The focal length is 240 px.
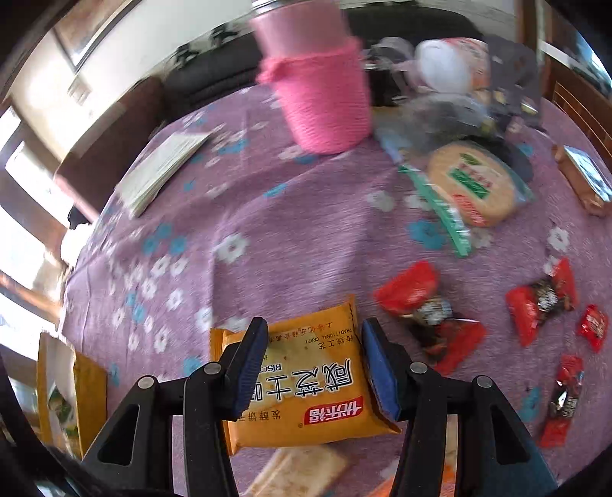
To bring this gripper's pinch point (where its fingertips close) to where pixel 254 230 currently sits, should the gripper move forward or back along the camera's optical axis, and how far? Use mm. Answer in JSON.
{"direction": "forward", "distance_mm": 35}

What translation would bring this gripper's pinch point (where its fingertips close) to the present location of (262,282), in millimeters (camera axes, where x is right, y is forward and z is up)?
(-33, 19, 24)

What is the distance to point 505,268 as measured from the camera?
111 mm

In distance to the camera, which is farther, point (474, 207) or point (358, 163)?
point (358, 163)

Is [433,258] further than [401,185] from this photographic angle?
No

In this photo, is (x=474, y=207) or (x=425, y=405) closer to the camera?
(x=425, y=405)

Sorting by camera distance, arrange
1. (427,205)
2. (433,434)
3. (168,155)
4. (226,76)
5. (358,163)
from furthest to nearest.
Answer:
(226,76), (168,155), (358,163), (427,205), (433,434)

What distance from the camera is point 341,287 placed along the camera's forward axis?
13.2 cm

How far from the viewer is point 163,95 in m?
0.94

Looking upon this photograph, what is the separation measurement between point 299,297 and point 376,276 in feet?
0.15

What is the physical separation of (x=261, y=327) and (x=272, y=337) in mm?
13

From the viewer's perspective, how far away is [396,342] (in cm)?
11.4

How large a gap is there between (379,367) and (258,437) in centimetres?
6.7

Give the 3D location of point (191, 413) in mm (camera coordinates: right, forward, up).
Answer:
(-35, 51, -43)

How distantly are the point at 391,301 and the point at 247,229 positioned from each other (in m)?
0.11

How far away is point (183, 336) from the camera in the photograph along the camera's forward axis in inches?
5.80

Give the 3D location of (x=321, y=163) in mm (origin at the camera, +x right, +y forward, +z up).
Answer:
(7, 180, 81)

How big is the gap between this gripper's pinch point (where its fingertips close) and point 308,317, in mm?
16

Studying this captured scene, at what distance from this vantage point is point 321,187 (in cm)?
16.8

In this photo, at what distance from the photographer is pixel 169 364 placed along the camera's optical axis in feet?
0.46

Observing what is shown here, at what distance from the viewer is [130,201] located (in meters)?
0.28

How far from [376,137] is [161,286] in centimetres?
23.3

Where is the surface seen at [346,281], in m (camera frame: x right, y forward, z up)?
(0.019, 0.132, -0.011)

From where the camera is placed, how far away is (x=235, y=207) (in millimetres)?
182

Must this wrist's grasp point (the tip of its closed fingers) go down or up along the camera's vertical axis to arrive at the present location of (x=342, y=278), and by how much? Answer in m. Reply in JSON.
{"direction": "up", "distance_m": 0.028}

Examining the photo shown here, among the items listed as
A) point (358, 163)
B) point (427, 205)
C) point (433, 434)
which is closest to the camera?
point (433, 434)

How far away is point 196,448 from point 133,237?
0.23 meters
